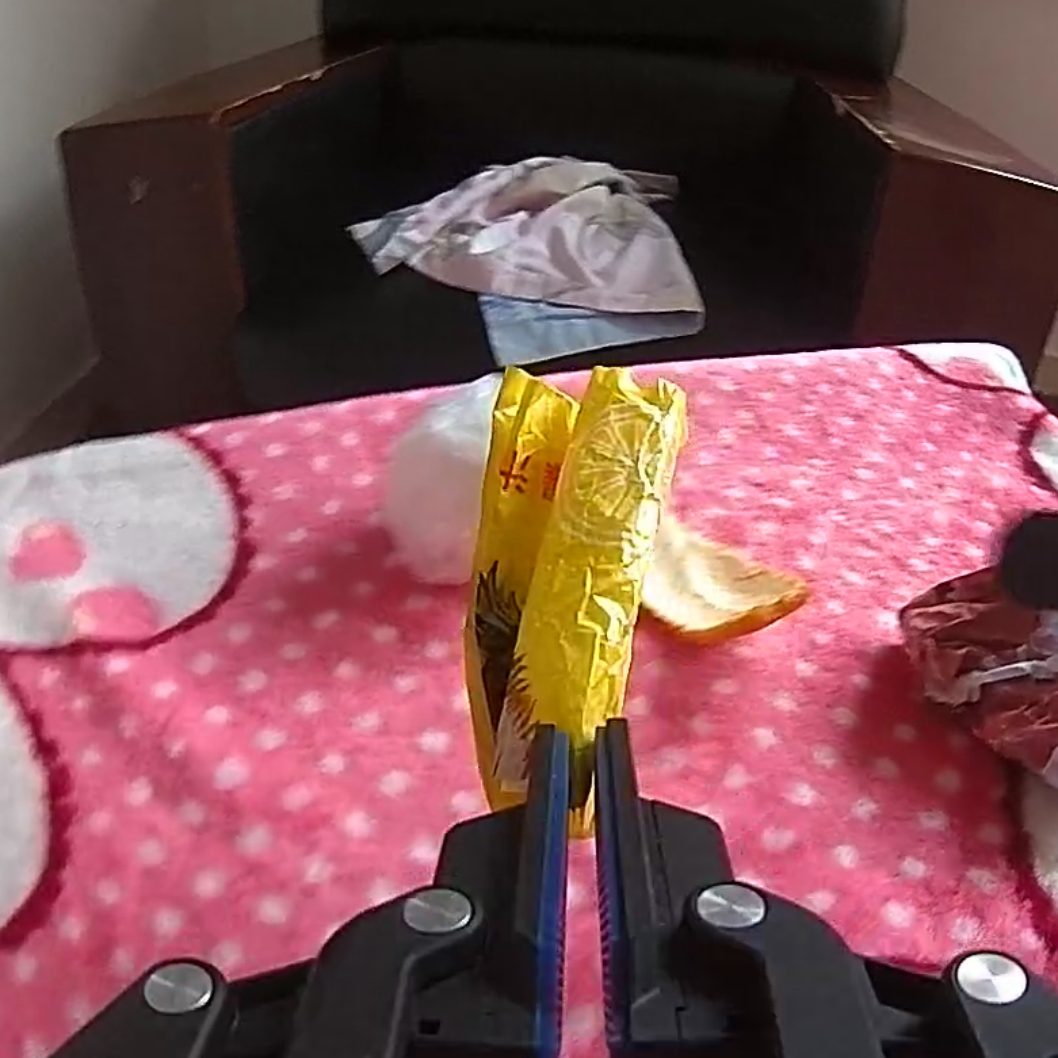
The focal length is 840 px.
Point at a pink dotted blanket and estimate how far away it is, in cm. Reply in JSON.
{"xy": [156, 710], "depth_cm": 21.3}
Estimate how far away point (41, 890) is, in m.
0.166
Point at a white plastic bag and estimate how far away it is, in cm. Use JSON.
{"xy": [435, 472], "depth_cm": 24.1}
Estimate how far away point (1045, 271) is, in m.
0.594
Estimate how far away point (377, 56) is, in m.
0.909
